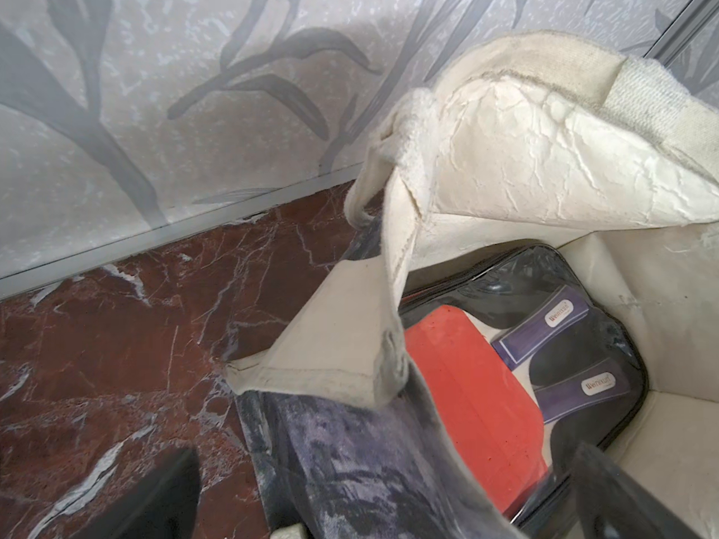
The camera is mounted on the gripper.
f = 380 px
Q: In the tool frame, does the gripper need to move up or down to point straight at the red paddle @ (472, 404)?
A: Down
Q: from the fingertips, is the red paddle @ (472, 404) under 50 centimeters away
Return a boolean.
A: True
